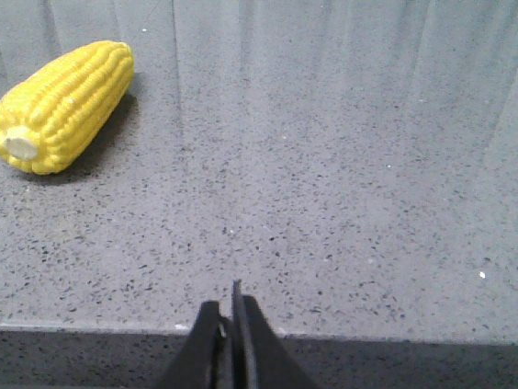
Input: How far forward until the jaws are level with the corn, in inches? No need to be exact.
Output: 6 inches
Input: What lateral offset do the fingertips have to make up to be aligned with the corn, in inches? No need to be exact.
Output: 4 inches left
